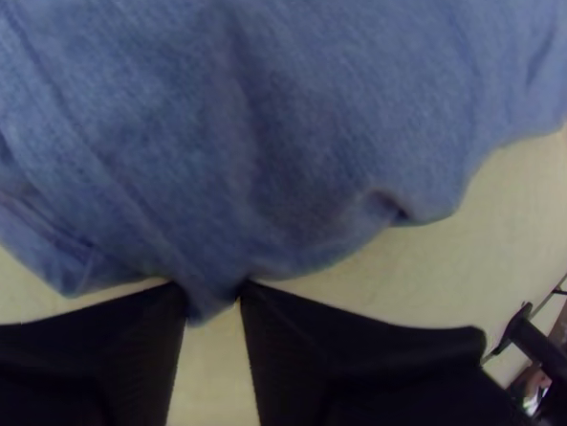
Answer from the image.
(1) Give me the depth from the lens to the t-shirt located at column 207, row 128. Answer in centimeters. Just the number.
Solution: 8.5
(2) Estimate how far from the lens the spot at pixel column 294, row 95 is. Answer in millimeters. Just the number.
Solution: 87
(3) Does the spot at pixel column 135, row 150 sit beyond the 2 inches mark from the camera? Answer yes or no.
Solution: yes
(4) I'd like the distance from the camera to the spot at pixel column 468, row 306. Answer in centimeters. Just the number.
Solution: 20.5
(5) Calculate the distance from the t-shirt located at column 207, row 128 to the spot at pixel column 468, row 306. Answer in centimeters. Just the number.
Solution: 21.6
